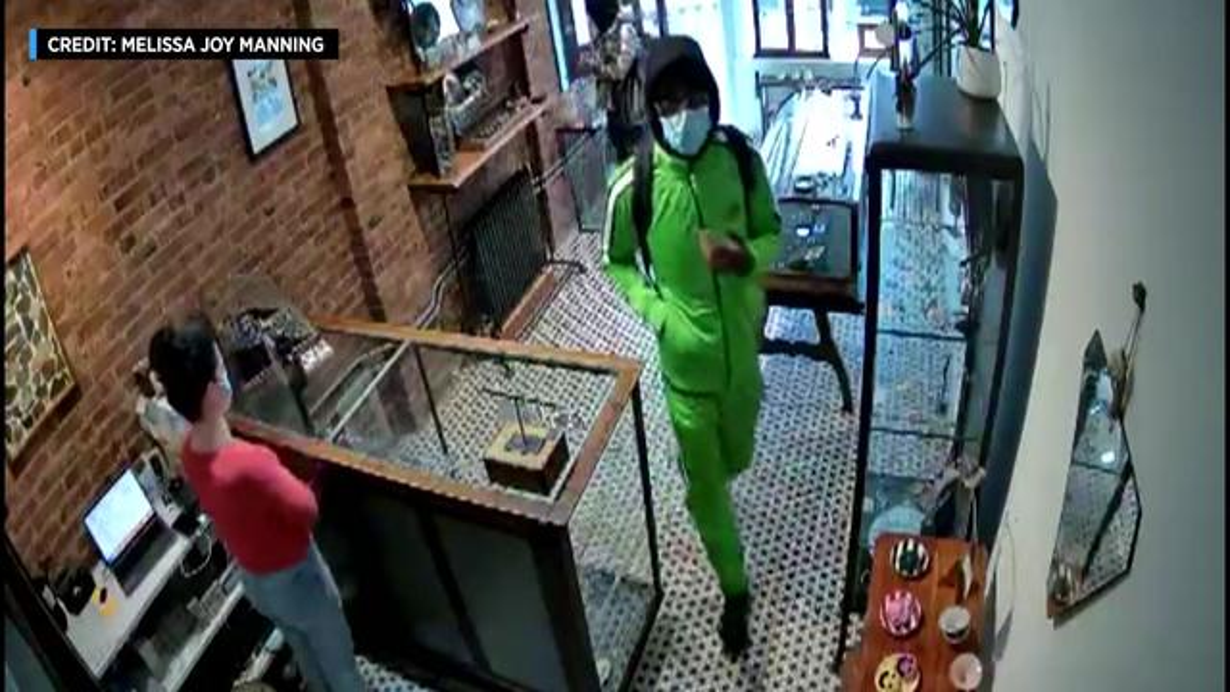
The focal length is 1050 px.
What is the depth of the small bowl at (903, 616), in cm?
249.0
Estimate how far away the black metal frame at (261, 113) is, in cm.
378.3
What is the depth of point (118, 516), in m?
3.119
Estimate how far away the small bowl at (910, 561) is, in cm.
263.3
